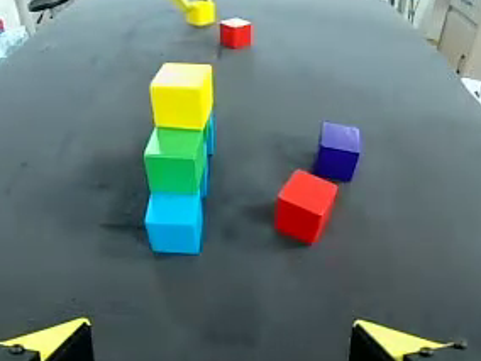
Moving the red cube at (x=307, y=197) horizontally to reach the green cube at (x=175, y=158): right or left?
Left.
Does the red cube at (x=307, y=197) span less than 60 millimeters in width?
Yes.
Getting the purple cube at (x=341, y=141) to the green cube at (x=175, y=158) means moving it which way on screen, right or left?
Left.
